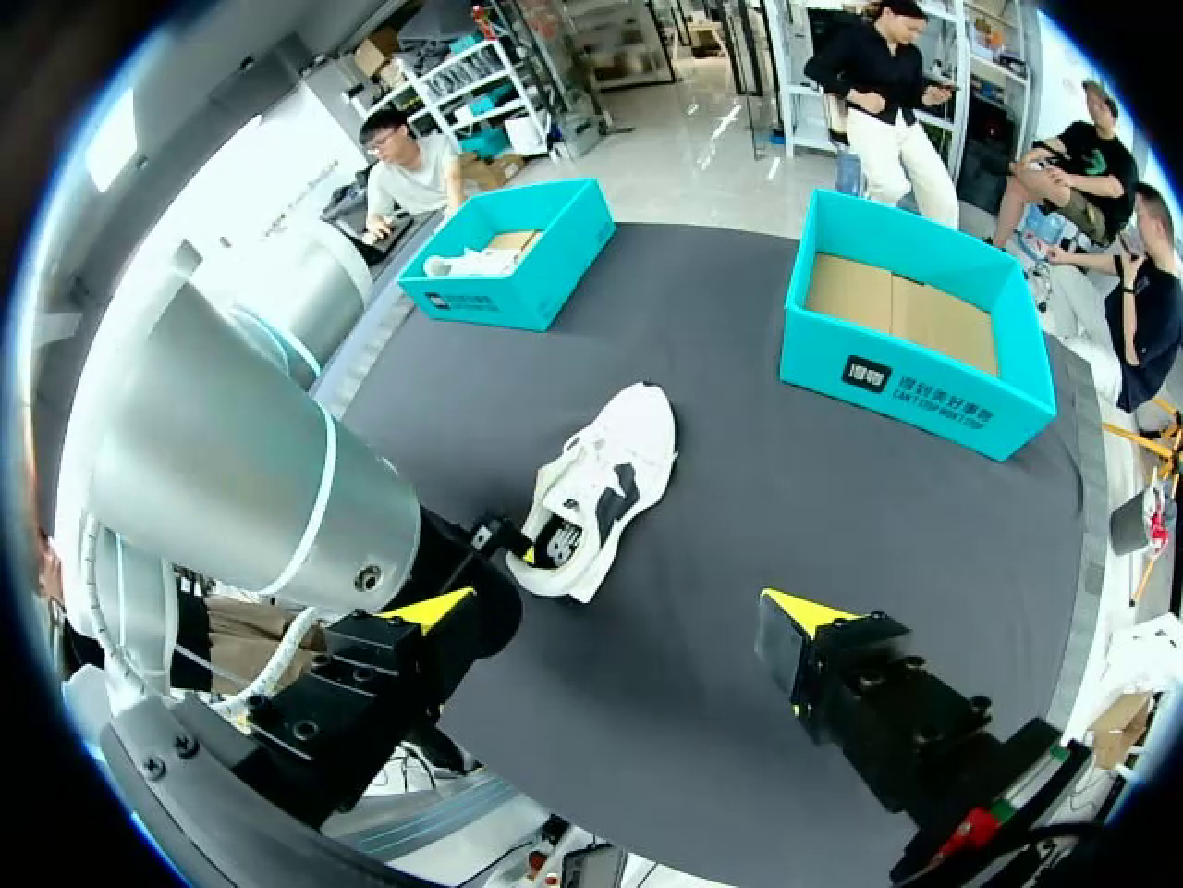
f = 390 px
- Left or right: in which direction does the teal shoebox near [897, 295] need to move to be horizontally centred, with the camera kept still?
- Left
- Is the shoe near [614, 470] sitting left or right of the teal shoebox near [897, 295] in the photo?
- Left
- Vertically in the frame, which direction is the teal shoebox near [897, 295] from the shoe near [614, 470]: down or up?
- Up
